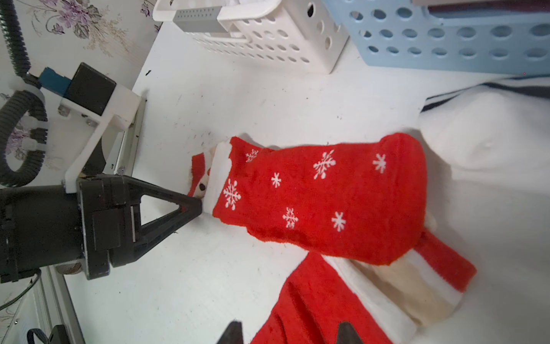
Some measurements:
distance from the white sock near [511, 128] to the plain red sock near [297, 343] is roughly 16.6 cm
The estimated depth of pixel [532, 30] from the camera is 11.8 cm.
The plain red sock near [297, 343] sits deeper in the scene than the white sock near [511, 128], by 5.1 cm.
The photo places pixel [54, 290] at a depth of 45.2 cm.
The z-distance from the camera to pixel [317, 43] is 20.5 cm.
